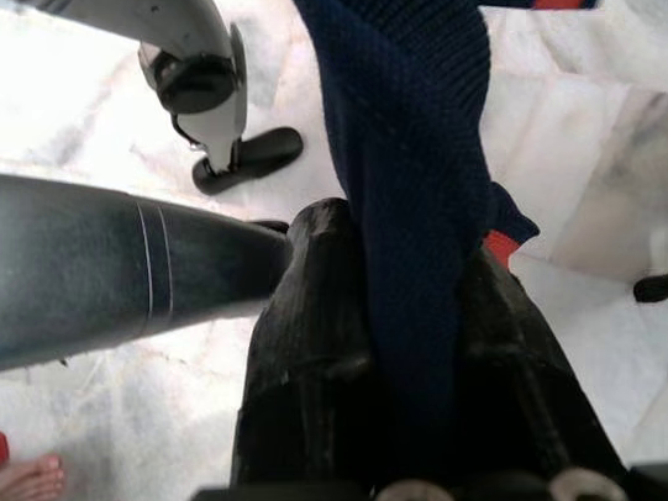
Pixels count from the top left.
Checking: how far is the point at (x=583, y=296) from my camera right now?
75.5 cm
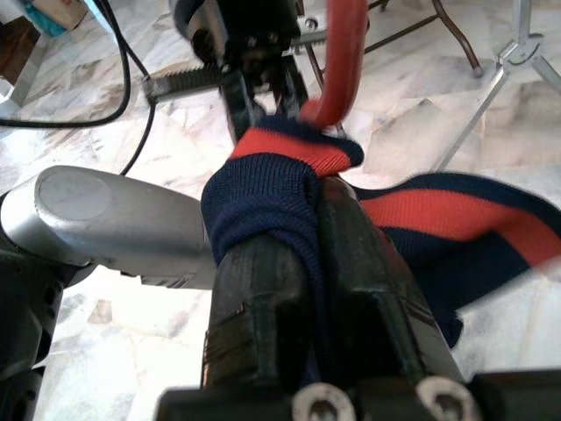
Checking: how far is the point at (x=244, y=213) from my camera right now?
6.6 cm
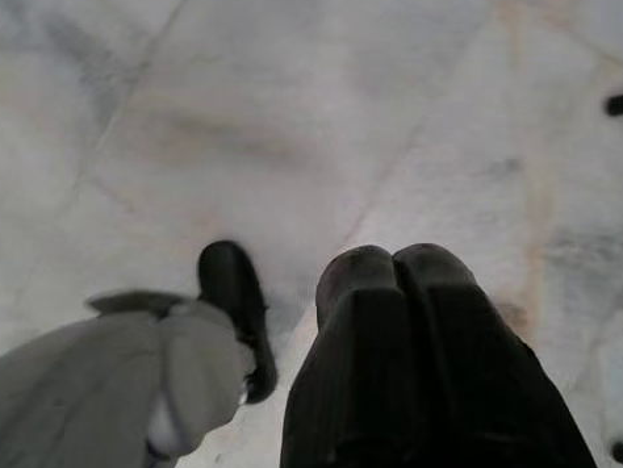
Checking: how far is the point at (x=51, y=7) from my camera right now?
64.5 cm
